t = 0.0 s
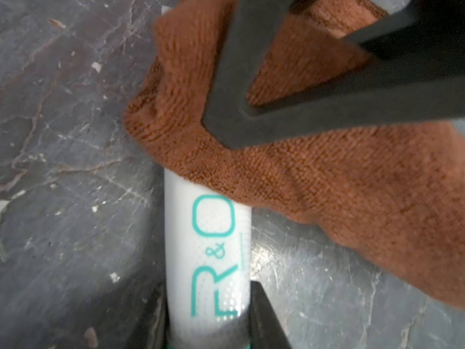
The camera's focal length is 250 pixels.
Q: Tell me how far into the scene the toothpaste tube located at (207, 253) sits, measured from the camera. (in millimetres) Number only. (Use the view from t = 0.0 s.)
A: 80
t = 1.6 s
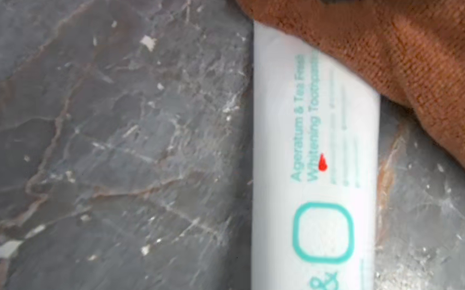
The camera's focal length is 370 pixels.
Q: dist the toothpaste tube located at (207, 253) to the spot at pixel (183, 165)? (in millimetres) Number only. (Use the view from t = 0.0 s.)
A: 28
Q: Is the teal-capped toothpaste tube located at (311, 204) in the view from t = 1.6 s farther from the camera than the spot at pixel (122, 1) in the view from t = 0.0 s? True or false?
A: False
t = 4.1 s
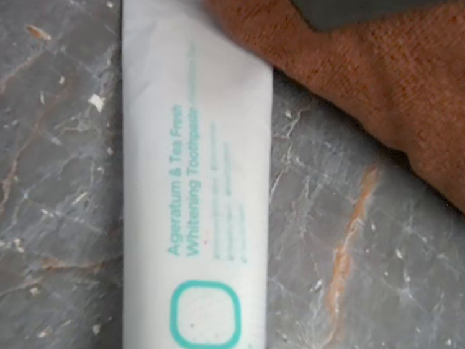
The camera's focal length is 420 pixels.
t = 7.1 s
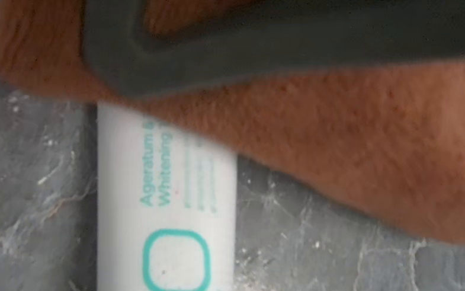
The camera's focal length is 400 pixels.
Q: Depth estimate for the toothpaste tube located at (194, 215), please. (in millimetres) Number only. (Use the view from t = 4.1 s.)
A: 93
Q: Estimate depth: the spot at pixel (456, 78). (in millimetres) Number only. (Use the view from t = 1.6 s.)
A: 100
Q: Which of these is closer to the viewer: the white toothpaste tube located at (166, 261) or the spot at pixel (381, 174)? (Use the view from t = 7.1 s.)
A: white toothpaste tube located at (166, 261)
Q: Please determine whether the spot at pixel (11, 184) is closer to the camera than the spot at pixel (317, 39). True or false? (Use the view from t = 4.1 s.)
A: True
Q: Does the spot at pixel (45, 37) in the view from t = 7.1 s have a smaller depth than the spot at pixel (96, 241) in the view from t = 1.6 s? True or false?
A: True
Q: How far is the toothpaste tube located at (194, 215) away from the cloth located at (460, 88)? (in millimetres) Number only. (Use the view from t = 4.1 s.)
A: 84
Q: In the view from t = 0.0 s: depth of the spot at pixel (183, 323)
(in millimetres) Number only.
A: 76
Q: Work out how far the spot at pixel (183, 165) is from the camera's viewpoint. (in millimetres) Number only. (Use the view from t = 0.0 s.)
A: 83
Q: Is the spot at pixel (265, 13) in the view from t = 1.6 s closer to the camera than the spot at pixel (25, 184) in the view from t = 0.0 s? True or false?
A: False
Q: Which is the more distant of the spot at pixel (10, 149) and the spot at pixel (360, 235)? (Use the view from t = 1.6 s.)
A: spot at pixel (10, 149)
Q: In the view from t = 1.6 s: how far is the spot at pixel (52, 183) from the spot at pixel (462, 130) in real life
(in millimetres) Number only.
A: 120
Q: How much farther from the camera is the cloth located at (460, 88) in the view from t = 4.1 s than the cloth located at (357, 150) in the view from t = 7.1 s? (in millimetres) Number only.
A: 24
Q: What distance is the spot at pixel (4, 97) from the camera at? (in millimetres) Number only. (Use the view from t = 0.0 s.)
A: 88
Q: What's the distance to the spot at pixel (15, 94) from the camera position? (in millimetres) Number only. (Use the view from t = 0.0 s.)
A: 90
